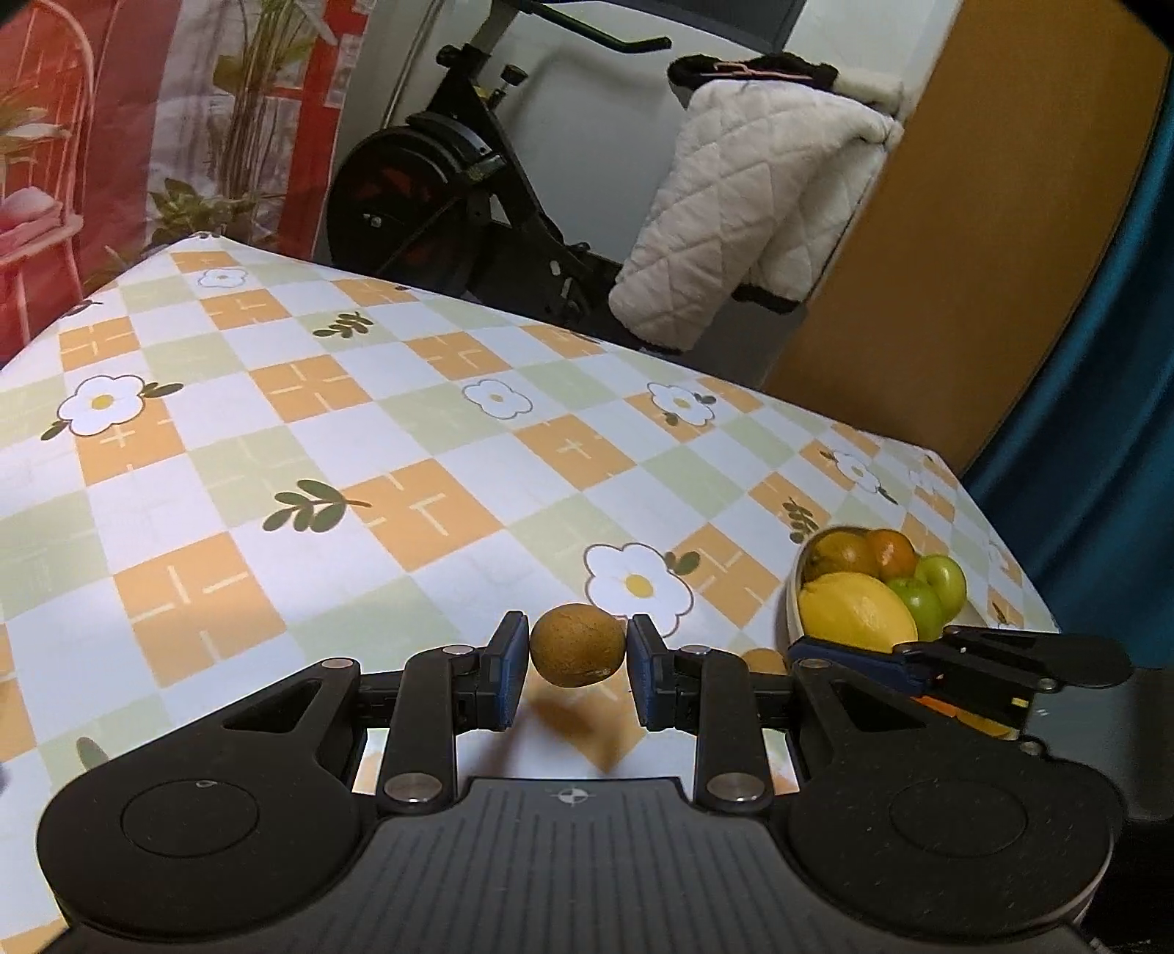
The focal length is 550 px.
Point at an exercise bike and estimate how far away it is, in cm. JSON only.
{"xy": [409, 207], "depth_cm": 103.2}
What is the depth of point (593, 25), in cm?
92.2
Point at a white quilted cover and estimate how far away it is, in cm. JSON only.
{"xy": [772, 170], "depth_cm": 63.3}
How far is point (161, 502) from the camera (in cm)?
18.5
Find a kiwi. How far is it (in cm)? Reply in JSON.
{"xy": [577, 641], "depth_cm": 15.0}
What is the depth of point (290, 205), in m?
0.783
